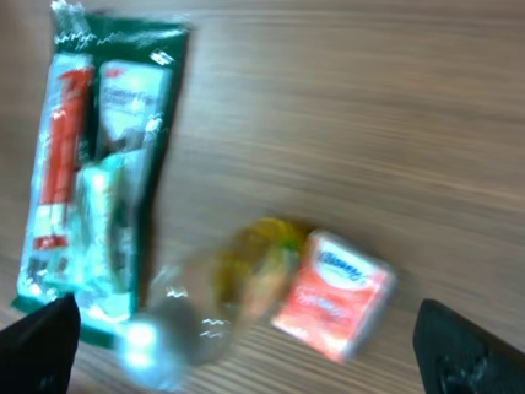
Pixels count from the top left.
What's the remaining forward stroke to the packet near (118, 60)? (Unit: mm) 269 millimeters.
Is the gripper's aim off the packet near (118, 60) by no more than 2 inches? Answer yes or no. No.
